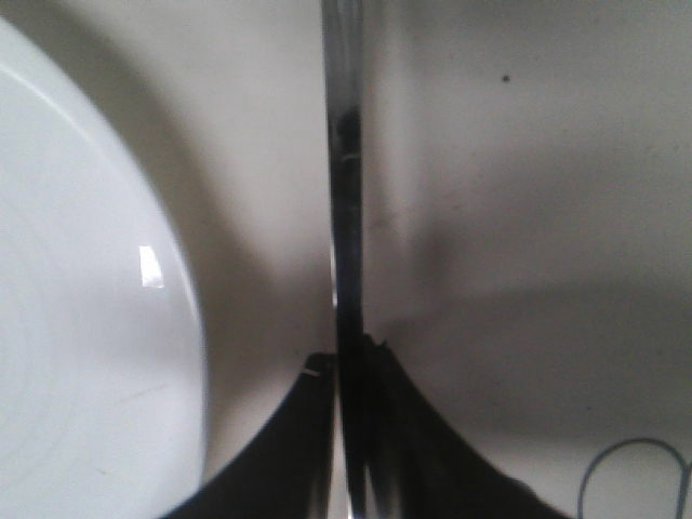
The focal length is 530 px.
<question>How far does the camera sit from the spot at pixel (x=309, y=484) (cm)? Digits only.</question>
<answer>8.0</answer>
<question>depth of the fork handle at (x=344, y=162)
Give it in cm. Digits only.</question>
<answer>12.1</answer>
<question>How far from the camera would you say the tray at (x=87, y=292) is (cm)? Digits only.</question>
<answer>13.3</answer>
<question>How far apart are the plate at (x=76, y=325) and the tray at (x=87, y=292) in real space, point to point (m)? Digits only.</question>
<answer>0.010</answer>
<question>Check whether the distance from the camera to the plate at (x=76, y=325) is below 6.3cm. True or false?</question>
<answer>False</answer>
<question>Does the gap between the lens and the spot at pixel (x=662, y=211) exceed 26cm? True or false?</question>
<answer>False</answer>
